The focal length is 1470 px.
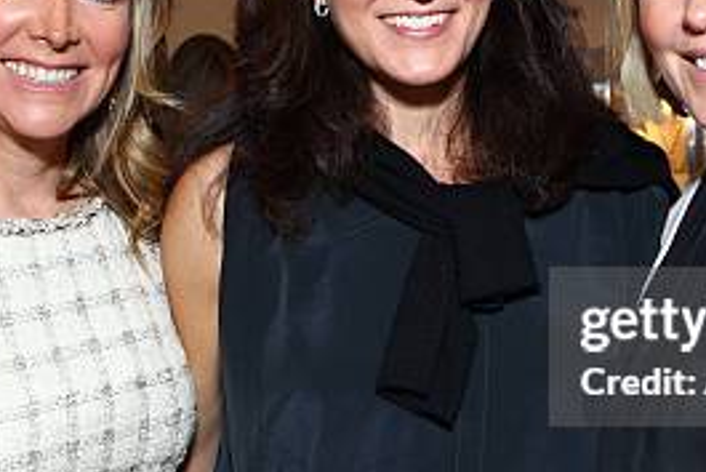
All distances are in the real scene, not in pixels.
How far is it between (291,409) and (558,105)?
0.61m

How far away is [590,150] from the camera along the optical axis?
2156mm

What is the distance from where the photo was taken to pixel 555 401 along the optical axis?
199 cm

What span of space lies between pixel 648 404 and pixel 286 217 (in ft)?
1.84

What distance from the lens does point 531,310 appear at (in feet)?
6.66

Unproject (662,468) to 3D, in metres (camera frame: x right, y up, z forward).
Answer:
(0.38, -0.28, 1.81)

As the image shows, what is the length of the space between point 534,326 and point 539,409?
0.37 feet

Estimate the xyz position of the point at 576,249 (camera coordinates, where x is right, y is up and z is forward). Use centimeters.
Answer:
(32, -2, 208)

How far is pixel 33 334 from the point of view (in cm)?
194

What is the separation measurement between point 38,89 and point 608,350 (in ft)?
2.72

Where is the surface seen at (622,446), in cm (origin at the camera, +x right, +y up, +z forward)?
(35, -27, 190)

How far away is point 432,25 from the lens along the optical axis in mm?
2023

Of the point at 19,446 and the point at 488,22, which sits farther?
the point at 488,22

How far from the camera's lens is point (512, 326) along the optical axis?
6.63 ft

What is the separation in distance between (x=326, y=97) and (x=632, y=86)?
451mm

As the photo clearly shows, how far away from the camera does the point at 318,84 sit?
7.15ft

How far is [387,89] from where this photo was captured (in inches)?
87.1

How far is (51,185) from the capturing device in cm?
211

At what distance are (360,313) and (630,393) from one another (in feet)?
1.25
